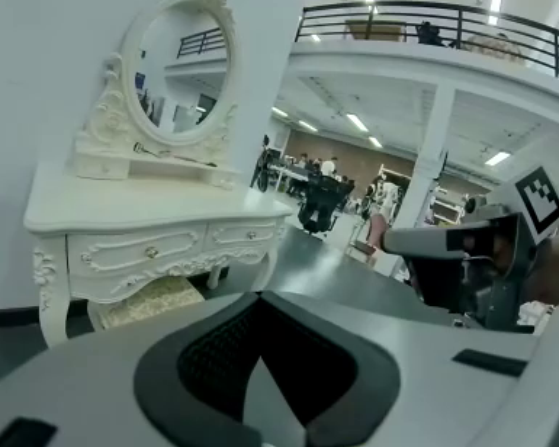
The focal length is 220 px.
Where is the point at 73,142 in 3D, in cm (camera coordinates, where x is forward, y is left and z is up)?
(50.4, 67.3, 24.6)

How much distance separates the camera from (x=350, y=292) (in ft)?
6.849

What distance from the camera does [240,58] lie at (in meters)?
0.833

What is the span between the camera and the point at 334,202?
9.867 ft

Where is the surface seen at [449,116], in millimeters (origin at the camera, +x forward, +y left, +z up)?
(1854, -1808, 1036)

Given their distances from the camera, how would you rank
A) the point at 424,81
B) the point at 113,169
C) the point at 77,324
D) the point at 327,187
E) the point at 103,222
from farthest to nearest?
the point at 327,187 → the point at 424,81 → the point at 77,324 → the point at 113,169 → the point at 103,222

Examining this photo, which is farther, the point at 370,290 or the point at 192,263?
the point at 370,290

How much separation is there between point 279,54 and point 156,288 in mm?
1323

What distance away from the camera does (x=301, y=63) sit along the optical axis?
2.791 m

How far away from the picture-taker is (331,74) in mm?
2711

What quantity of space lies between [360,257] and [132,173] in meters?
2.954

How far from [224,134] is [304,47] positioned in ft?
9.274

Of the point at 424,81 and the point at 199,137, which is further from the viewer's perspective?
the point at 424,81

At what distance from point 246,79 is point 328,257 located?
7.357 ft

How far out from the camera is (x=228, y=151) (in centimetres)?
105.3

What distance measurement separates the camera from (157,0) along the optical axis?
1.493 feet

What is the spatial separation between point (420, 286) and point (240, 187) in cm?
96.0

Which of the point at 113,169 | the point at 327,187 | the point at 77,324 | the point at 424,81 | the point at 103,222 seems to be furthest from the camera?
the point at 327,187

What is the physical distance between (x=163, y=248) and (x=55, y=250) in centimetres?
27.0

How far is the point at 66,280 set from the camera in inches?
14.74

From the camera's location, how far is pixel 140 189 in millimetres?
609

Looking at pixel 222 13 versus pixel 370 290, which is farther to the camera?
pixel 370 290

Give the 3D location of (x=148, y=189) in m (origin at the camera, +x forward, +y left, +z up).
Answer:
(0.637, 0.428, 0.104)
